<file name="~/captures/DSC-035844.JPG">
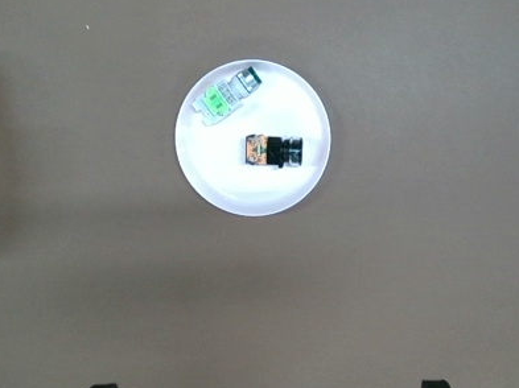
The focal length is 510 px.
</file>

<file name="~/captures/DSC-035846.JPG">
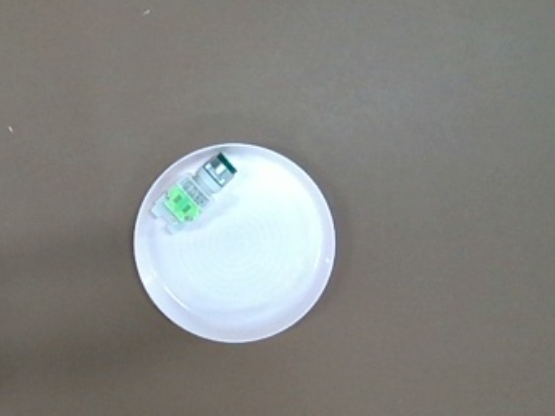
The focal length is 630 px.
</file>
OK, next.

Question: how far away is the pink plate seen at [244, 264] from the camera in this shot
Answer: I'd estimate 596 millimeters.

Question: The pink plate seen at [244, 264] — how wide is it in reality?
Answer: I'd put it at 186 millimeters.

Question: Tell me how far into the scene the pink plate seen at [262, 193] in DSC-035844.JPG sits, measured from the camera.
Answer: Around 629 millimeters.

